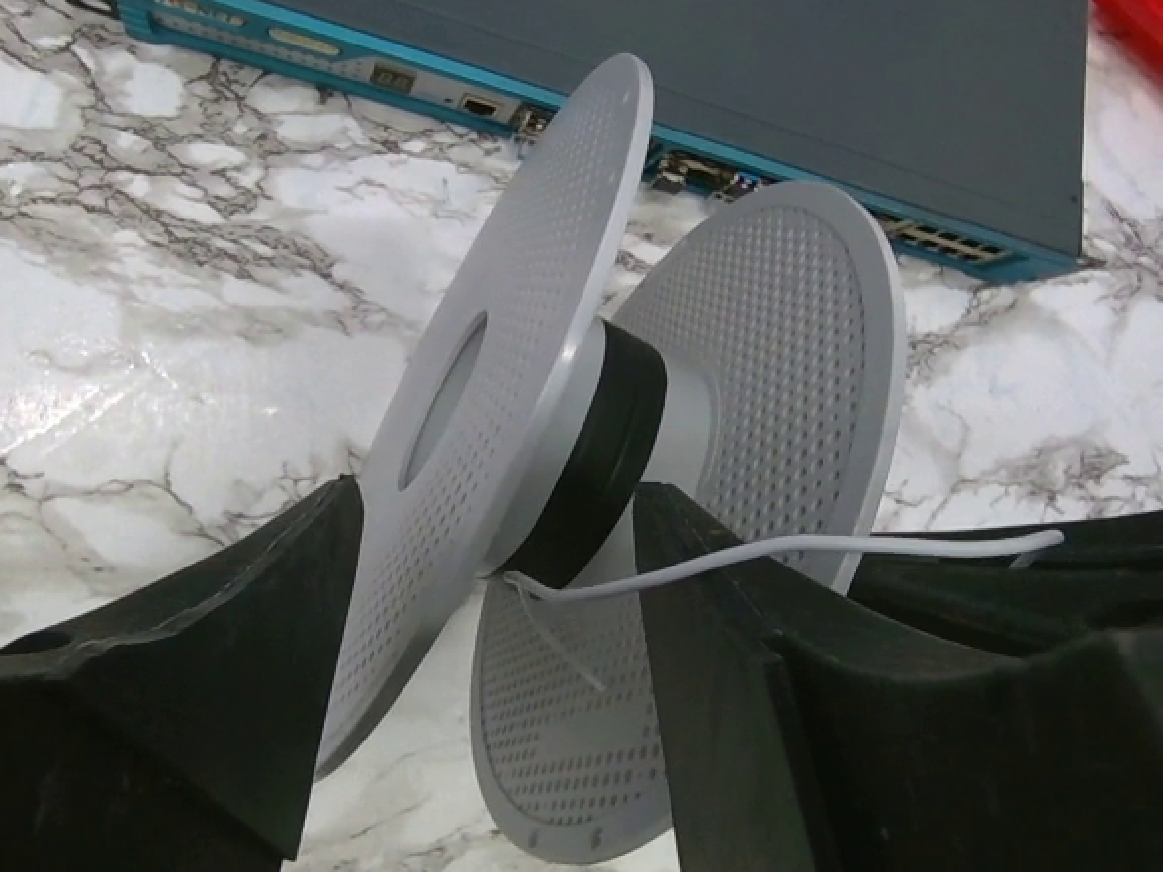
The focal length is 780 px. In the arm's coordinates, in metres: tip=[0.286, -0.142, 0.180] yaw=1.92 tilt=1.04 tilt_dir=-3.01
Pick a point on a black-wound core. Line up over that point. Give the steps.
Black-wound core: pixel (612, 451)
Spot straight below the gripper: (374, 505)
Gap right in the picture ≈ 0.033 m
Gap up in the picture ≈ 0.012 m
Picture right, in the arm's axes = (cos(yaw), sin(yaw)) = (cos(1.92), sin(1.92)) = (-0.342, 0.940)
Picture up, in the arm's axes = (-sin(yaw), cos(yaw)) = (-0.940, -0.342)
Move = gap right × picture right + gap up × picture up = 0.033 × (-0.342, 0.940) + 0.012 × (-0.940, -0.342) = (-0.023, 0.027) m
New position = tip + move = (0.286, -0.142) + (-0.023, 0.027) = (0.263, -0.115) m
Distance to move = √((-0.023)² + 0.027²) = 0.035 m
Lined up before the move (within 0.02 m)? 0.035 ≥ 0.02, so no
